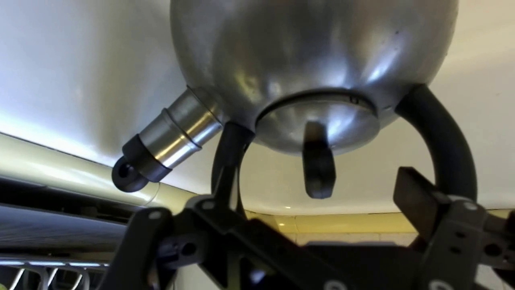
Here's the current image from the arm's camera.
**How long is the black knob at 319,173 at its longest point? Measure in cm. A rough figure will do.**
4 centimeters.

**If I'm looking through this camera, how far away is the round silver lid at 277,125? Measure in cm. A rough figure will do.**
16 centimeters.

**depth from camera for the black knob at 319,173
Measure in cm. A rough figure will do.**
16 centimeters.

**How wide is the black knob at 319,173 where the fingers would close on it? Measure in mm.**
17 millimeters.

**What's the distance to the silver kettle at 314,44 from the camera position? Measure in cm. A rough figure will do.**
13 centimeters.

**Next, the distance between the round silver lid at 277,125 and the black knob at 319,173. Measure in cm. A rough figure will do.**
3 centimeters.

